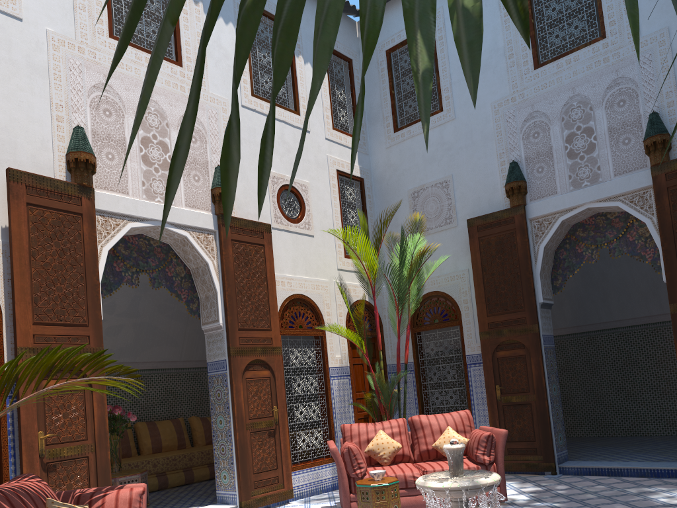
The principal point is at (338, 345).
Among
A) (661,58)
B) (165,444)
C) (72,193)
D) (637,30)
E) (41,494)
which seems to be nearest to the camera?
(637,30)

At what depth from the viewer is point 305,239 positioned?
574 centimetres

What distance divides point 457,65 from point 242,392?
4.02m

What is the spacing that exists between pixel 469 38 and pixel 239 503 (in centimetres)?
410

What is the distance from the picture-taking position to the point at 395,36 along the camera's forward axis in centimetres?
649

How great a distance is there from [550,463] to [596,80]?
340cm

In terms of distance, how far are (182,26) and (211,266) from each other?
206cm

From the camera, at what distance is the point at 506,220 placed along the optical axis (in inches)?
217

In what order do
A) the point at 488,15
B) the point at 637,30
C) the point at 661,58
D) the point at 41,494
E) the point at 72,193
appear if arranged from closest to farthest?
the point at 637,30 < the point at 41,494 < the point at 72,193 < the point at 661,58 < the point at 488,15

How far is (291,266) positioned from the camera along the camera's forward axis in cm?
556

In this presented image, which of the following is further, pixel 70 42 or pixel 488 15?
pixel 488 15

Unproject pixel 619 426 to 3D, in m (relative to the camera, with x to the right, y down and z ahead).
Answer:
(3.44, 0.99, 7.08)

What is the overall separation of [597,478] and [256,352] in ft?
10.2

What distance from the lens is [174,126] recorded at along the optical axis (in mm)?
4730

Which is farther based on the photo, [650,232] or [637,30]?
[650,232]

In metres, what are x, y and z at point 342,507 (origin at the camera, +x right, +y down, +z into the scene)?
(0.03, 1.26, 4.49)

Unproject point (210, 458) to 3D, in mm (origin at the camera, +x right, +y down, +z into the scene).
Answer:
(-1440, 1266, 6517)

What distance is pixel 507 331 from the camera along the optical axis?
5499mm

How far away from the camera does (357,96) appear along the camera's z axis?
6675 millimetres

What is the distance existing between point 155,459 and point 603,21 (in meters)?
5.88

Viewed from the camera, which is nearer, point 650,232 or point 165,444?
point 650,232

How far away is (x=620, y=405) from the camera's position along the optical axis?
7071 mm

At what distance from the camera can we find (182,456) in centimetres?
626
